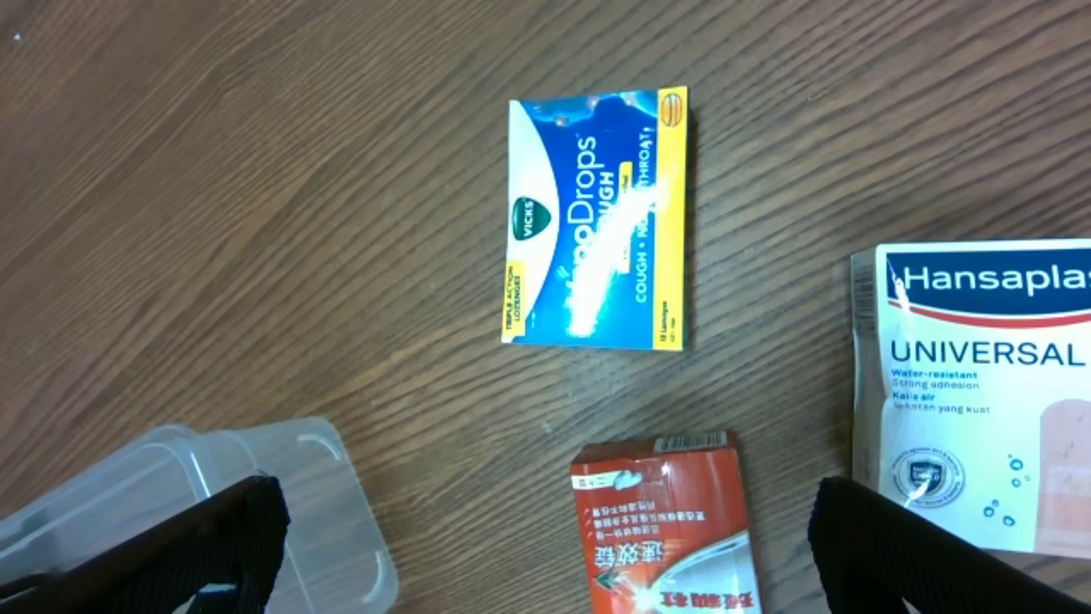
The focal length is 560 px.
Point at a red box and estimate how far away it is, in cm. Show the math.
Location: (660, 502)
Opposite edges: (583, 541), (748, 517)
Span in pixels = √((748 - 583)² + (541 - 517)²) = 167 px
Physical span ≈ 6.8 cm
Depth = focal length · physical span / span in pixels = 560 · 6.8 / 167 = 22.8 cm
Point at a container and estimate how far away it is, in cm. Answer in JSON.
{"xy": [304, 454], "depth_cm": 27.3}
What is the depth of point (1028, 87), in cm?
21.7
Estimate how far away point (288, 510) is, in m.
0.24
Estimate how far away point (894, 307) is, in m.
0.20
